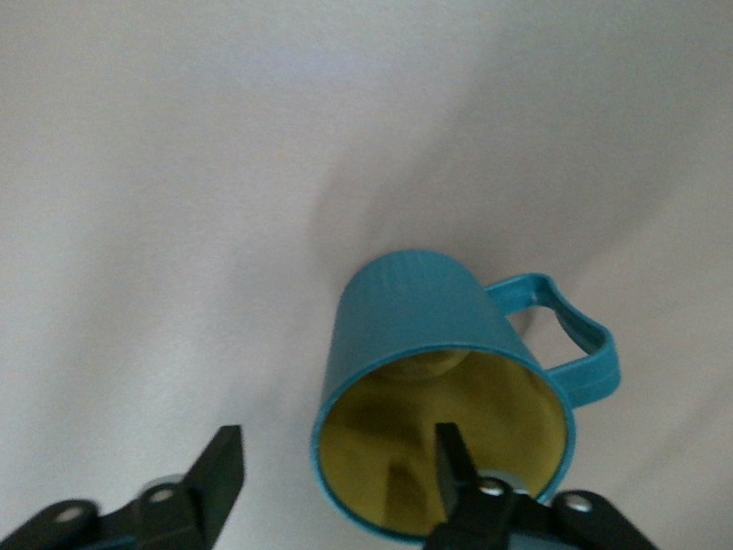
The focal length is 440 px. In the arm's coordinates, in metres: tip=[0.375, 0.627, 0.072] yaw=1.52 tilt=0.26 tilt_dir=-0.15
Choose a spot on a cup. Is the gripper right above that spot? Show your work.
Cup: at (424, 332)
Going straight down, the gripper lands at: (340, 438)
Error right in the image ≈ 0.027 m
Error up in the image ≈ 0.055 m
Image right, in the arm's axes = (cos(yaw), sin(yaw)) = (cos(1.52), sin(1.52)) = (0.051, 0.999)
Image up, in the arm's axes = (-sin(yaw), cos(yaw)) = (-0.999, 0.051)
Move = error right * image right + error up * image up = 0.027 * (0.051, 0.999) + 0.055 * (-0.999, 0.051) = (-0.054, 0.030) m
Goal = tip + move = (0.375, 0.627) + (-0.054, 0.030) = (0.321, 0.657) m
Distance to move = sqrt((-0.054)^2 + 0.030^2) = 0.062 m
Lined up (within 0.02 m)? 0.062 >= 0.02, so no
